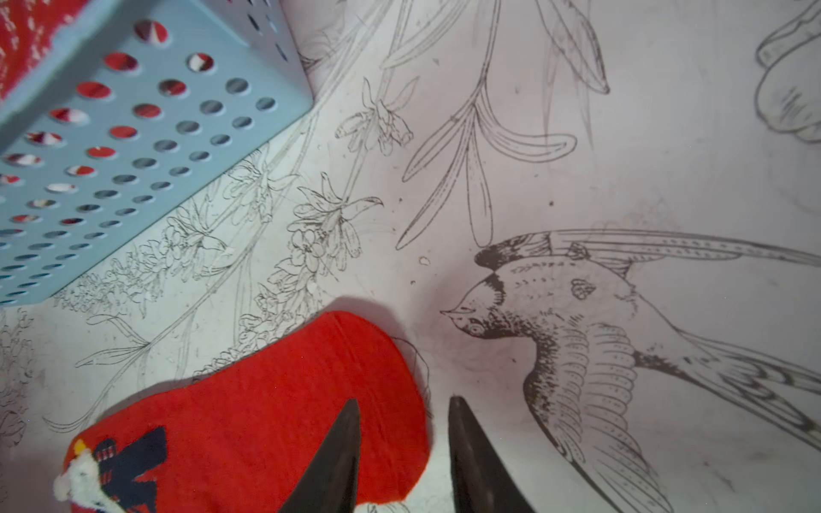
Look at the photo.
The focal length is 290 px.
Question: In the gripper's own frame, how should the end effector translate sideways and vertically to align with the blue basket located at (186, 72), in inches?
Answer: left: 3.1; up: 3.8

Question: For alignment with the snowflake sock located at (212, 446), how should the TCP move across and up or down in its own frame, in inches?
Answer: left: 4.2; down: 2.9

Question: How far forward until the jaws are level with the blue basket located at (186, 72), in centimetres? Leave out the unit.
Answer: 5.5

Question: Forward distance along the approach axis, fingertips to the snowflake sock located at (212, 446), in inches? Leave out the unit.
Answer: 1.3

